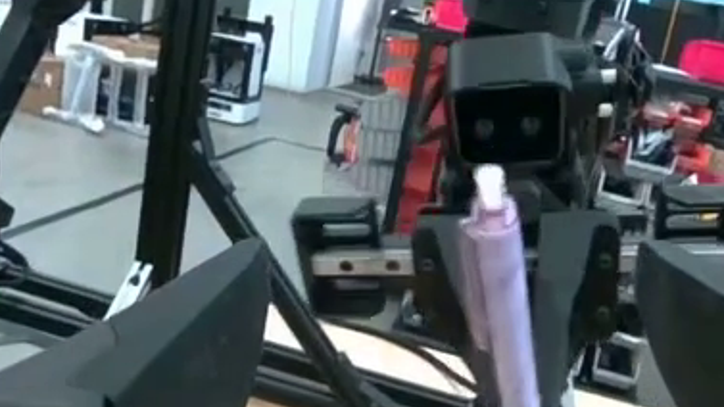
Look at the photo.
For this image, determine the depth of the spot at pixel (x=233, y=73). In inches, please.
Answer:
203.0 inches
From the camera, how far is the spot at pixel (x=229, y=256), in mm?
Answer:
98 millimetres
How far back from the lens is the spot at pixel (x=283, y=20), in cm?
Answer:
519.8 centimetres
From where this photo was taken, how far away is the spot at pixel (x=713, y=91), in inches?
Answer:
72.3 inches
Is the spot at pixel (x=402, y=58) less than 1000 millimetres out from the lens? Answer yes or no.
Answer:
no
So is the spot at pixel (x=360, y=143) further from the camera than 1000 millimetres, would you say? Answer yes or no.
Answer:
yes
